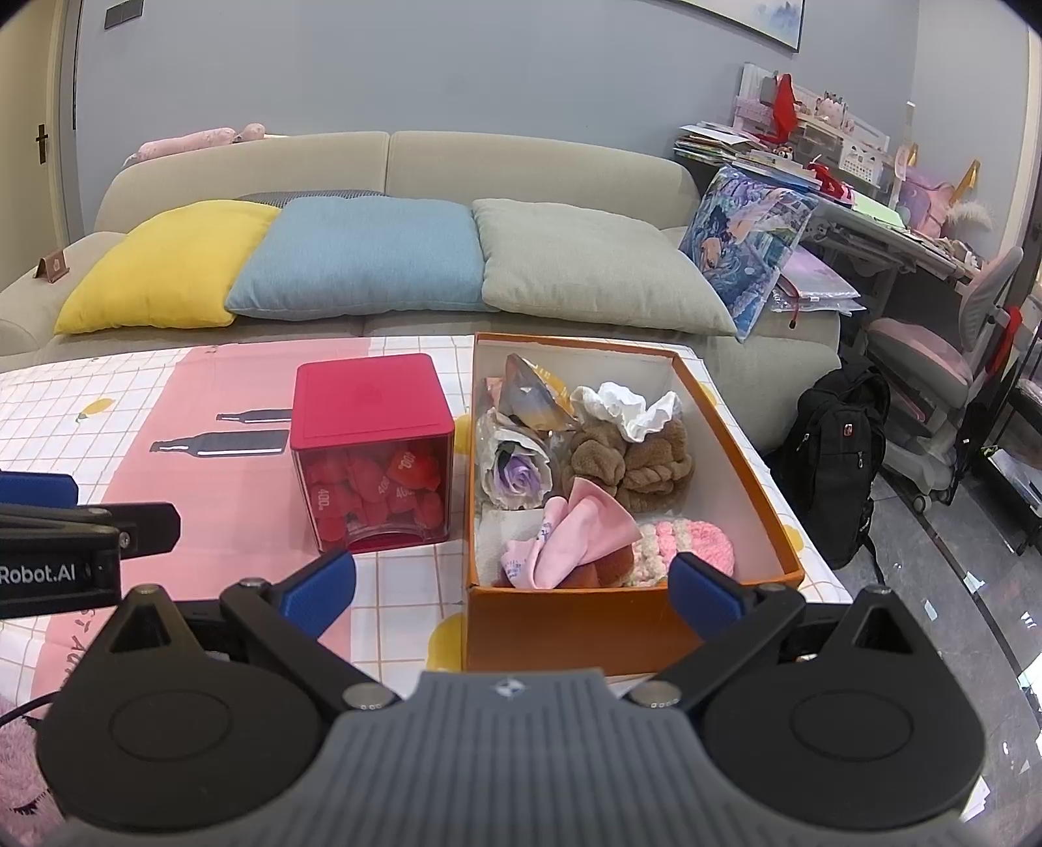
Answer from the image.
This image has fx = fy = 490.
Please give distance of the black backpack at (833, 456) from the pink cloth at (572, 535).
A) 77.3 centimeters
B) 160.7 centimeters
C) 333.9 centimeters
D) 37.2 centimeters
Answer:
A) 77.3 centimeters
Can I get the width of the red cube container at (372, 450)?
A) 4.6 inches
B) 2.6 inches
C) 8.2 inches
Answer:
A) 4.6 inches
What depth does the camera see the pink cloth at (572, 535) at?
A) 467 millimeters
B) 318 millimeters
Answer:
B) 318 millimeters
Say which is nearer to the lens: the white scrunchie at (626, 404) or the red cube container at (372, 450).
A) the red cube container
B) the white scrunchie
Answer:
A) the red cube container
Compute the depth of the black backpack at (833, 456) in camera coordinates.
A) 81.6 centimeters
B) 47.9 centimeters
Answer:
A) 81.6 centimeters
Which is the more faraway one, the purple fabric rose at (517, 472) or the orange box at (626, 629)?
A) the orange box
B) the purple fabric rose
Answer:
B) the purple fabric rose
